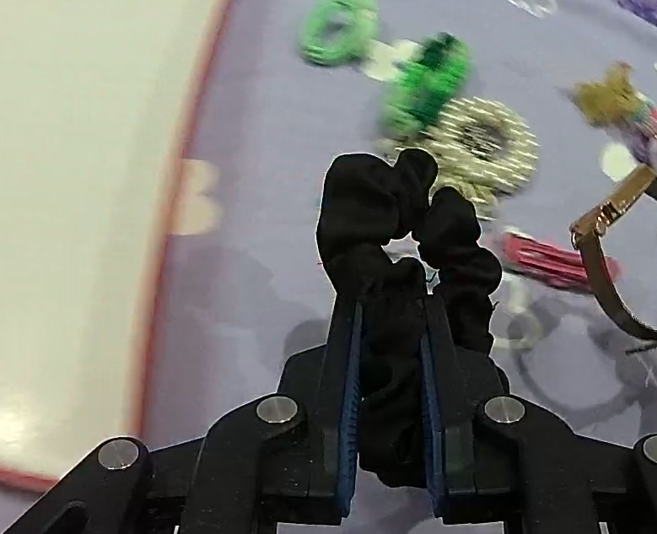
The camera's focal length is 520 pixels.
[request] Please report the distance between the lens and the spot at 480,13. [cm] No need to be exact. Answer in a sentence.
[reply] The spot at 480,13 appears at a camera distance of 30 cm.
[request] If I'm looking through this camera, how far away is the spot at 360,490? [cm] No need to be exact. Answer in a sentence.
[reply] In this image, the depth of the spot at 360,490 is roughly 16 cm.
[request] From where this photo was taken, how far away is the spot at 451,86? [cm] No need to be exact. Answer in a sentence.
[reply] The z-distance from the camera to the spot at 451,86 is 25 cm.
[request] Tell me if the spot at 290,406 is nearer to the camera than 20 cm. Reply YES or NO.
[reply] YES
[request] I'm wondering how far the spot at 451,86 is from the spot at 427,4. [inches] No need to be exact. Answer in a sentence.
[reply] A string stretched from the spot at 427,4 to the spot at 451,86 would measure 4 in.
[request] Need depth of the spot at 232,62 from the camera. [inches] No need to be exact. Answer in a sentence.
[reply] The z-distance from the camera to the spot at 232,62 is 10 in.
